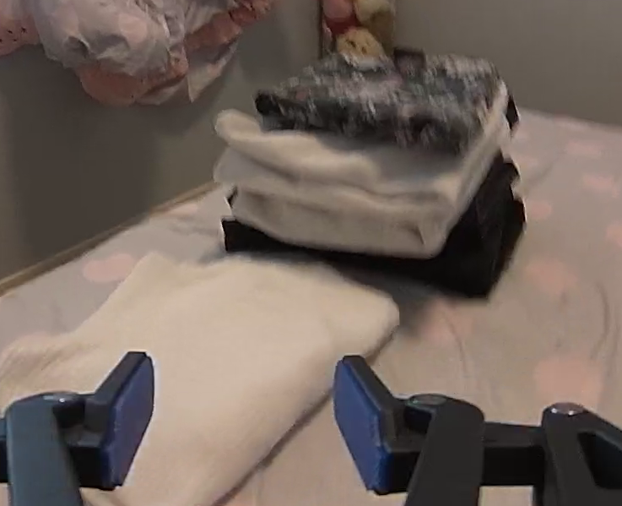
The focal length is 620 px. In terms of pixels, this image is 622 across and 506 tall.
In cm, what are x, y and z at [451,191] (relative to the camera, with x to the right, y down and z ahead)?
(12.7, -5.5, 56.5)

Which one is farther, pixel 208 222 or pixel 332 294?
pixel 208 222

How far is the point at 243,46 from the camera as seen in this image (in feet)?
6.445

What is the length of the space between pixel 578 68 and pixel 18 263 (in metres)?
1.797

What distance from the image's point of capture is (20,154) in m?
1.430

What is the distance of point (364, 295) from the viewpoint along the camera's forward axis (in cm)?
62.7

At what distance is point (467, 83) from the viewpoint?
27.47 inches

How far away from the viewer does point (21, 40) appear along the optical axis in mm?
1266

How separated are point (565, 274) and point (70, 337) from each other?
0.556 m

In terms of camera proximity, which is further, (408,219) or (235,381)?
(408,219)

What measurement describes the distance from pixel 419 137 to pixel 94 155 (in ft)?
4.097

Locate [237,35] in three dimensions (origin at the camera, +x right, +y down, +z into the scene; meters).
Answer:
(-0.212, -0.647, 1.805)

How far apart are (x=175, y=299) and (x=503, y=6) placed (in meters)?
1.783

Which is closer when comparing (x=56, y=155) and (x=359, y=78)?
(x=359, y=78)

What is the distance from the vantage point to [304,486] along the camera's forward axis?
46.5 centimetres

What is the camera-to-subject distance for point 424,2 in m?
2.130

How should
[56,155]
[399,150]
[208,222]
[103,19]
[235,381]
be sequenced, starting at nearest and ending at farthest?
[235,381]
[399,150]
[208,222]
[103,19]
[56,155]

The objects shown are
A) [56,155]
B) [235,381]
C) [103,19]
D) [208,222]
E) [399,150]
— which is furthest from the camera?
[56,155]

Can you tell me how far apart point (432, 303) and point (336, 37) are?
1.733 metres

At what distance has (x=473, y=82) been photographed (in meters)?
0.700

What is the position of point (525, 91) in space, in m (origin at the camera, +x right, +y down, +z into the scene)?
(0.744, -0.540, 2.045)

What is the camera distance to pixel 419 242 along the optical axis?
2.081ft

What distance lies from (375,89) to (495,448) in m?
0.630
